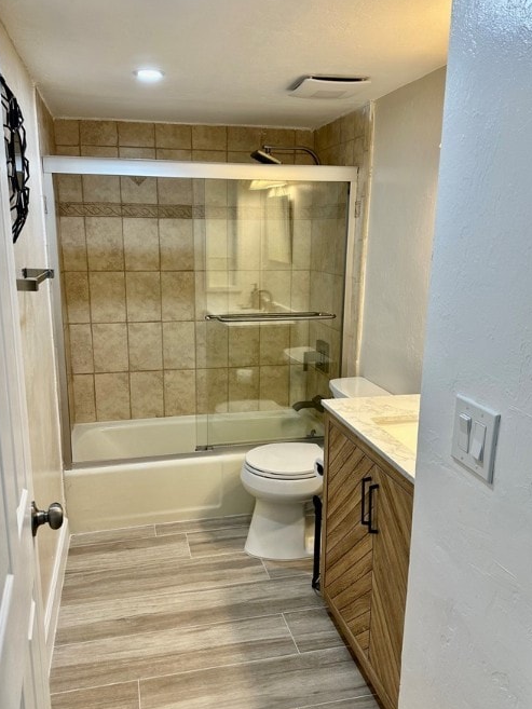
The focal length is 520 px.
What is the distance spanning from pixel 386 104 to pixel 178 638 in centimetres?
256

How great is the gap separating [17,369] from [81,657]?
1.45 meters

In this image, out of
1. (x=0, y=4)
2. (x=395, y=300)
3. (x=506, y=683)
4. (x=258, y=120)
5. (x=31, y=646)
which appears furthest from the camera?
(x=258, y=120)

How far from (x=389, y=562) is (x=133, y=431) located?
226cm

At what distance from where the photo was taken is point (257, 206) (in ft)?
10.1

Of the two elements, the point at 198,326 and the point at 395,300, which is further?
the point at 198,326

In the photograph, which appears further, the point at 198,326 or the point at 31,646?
the point at 198,326

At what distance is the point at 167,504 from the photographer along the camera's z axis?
2922 millimetres

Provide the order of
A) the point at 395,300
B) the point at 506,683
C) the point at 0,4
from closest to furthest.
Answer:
the point at 506,683
the point at 0,4
the point at 395,300

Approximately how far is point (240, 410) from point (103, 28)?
2.16 metres

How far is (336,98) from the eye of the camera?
8.52ft

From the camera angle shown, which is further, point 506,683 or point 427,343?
point 427,343

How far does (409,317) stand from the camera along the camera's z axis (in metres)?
2.45

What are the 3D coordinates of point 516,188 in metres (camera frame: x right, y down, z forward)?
(0.38, -0.25, 0.81)

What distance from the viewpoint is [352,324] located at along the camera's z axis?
2984mm

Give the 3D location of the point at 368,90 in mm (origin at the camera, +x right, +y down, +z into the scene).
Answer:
(473, -1223, 2442)

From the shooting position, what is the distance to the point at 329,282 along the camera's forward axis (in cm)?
315

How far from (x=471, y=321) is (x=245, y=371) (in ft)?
8.02

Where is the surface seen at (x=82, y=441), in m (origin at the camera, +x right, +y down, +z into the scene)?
(-1.15, 0.55, 3.25)

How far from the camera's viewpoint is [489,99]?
34.1 inches

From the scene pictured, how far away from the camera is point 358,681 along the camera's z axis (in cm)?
189

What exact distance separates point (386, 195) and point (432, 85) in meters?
0.55

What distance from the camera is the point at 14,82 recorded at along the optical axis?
190 centimetres
